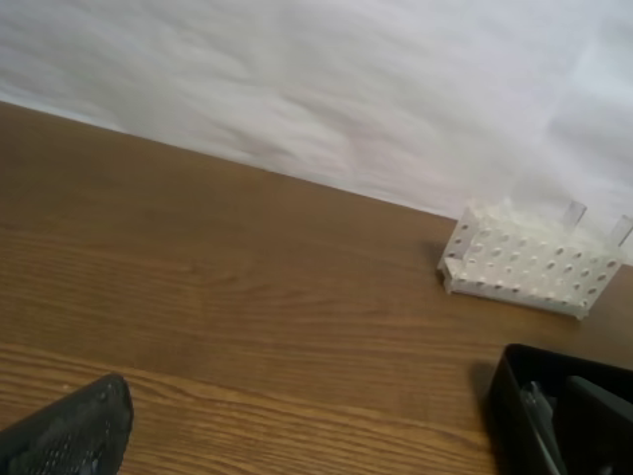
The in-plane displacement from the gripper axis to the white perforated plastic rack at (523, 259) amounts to 0.177 m to the right and 0.152 m down.
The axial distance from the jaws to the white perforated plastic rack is 0.353 m.
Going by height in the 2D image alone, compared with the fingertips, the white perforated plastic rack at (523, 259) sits higher.
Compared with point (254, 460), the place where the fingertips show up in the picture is higher.
